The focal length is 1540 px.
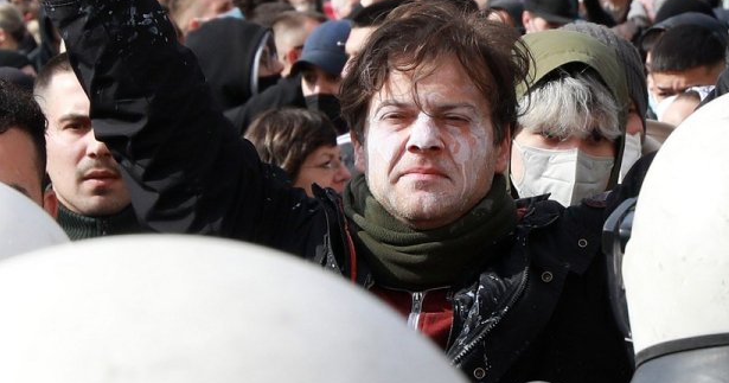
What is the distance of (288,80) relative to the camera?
6.86 meters

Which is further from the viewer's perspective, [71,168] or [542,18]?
[542,18]

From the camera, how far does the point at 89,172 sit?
4090 mm

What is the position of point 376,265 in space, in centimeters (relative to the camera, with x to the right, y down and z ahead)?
(2, 14, 297)

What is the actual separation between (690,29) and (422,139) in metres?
3.65

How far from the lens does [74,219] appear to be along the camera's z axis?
404 centimetres

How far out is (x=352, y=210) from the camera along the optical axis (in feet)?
10.1

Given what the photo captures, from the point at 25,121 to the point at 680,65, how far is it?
11.3 ft

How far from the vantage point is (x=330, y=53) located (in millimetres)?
6786

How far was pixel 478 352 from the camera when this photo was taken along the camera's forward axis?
9.38ft

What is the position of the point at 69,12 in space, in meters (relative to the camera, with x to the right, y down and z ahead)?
(-0.54, -0.33, 2.86)

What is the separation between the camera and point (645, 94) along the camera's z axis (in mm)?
4593

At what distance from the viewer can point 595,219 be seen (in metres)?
3.03

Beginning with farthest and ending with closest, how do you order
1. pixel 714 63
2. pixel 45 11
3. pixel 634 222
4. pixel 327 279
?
pixel 714 63
pixel 45 11
pixel 634 222
pixel 327 279

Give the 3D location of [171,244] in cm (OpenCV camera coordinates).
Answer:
(-13, 4, 106)

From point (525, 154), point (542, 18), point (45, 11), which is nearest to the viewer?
point (45, 11)

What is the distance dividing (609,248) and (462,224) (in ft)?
3.01

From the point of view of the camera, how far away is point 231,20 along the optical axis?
23.4 ft

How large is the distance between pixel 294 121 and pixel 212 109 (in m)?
2.21

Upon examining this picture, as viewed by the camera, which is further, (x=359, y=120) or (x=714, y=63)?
(x=714, y=63)

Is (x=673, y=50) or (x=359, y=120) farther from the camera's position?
(x=673, y=50)

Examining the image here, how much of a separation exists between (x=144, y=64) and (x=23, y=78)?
13.5 feet

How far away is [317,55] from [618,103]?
2.93m
